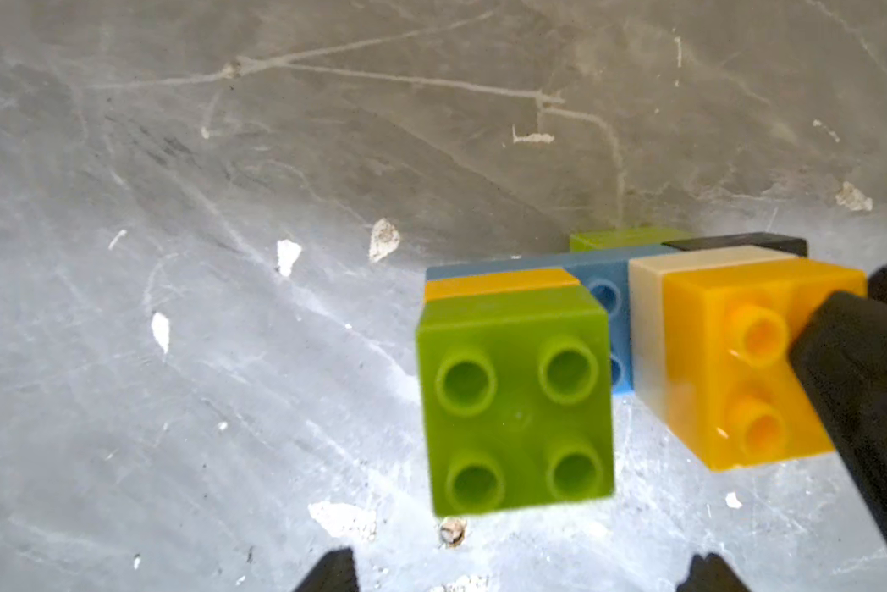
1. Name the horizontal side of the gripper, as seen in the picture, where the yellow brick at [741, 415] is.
right
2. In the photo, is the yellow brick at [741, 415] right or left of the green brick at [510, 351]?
right
